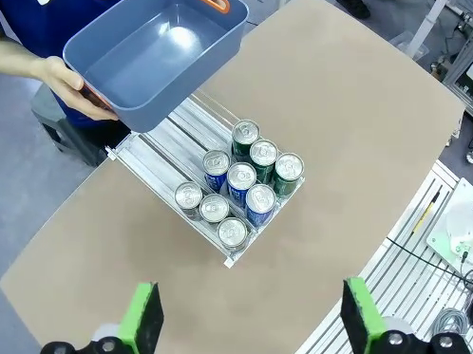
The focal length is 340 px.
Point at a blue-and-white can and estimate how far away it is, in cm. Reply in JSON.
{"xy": [241, 175], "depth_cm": 59.7}
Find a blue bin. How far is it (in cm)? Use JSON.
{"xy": [162, 40], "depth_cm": 59.4}
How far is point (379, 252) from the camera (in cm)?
82.7
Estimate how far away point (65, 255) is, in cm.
67.4
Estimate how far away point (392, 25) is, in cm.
209.3
